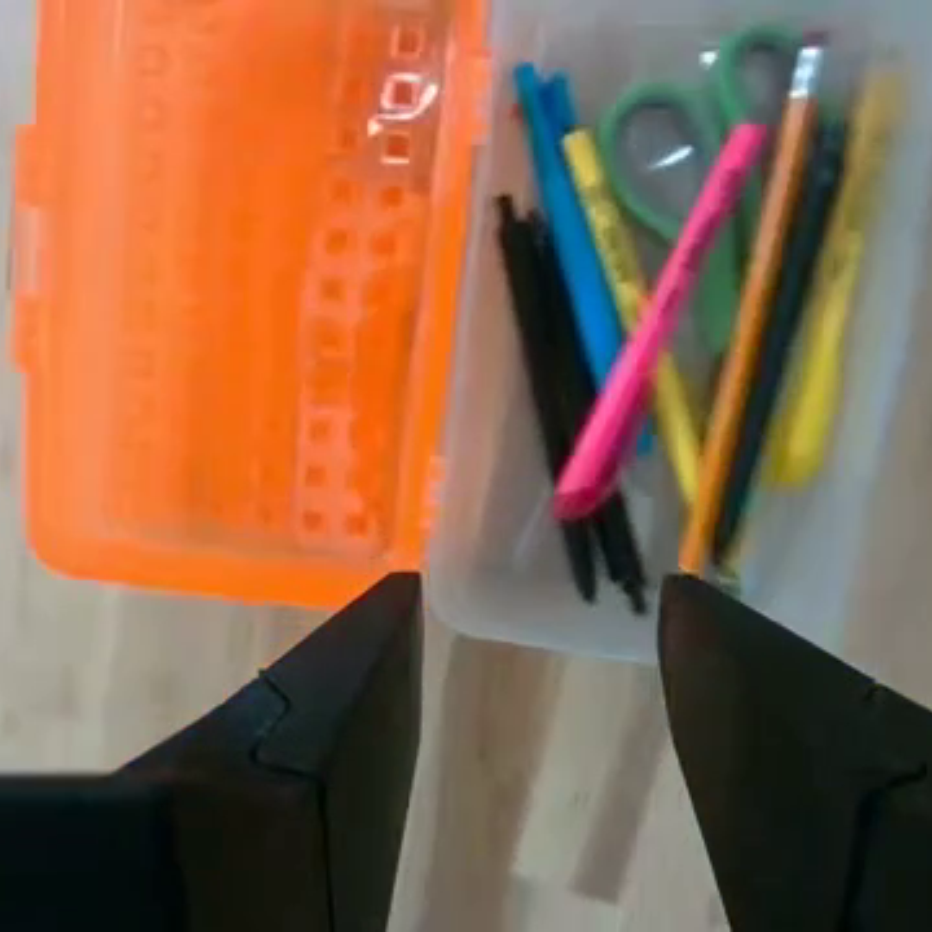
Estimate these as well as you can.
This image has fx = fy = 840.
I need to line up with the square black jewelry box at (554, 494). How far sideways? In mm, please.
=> Not in view.
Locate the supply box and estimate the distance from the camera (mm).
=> (679, 340), 278 mm
